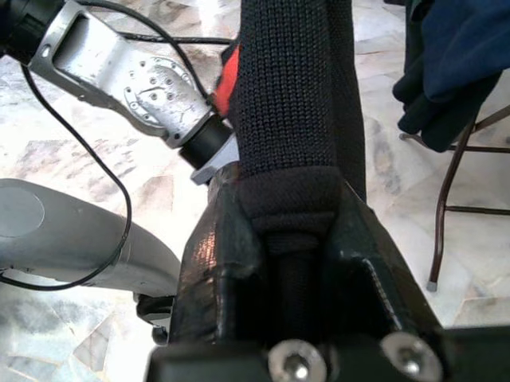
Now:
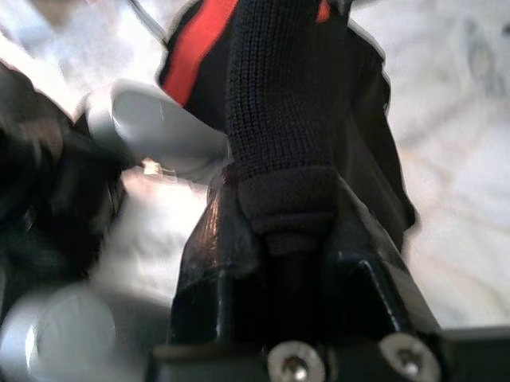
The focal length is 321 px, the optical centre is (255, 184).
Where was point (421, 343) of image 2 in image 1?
on the gripper
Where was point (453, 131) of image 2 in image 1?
hidden
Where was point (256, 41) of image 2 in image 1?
moved
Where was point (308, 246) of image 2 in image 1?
on the gripper
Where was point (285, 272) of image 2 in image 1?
on the gripper
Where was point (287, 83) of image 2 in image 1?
moved
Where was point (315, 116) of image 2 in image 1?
on the gripper
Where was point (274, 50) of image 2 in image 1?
moved
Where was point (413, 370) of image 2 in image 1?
on the gripper
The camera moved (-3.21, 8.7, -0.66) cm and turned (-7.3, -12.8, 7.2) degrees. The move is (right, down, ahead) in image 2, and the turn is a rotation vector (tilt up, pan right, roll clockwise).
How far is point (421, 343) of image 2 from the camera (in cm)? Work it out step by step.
In image 1: it moves with the camera, so can't triangulate
Depth by eye ~ 5.7 cm
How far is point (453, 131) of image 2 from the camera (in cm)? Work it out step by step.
In image 1: hidden, so can't triangulate
Depth by eye ~ 94.1 cm
